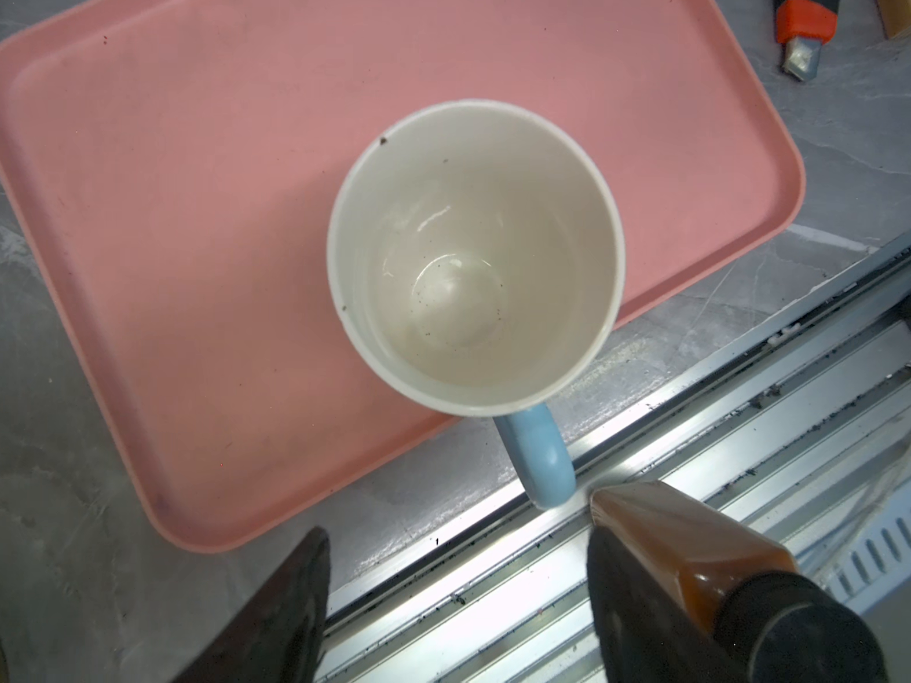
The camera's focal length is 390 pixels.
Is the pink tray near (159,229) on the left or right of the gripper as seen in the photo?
left
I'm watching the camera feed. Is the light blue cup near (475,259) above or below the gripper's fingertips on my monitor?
above
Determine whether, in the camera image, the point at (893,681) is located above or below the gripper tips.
below
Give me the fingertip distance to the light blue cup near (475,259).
13.6 cm
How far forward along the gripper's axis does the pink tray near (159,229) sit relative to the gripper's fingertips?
14.7 cm
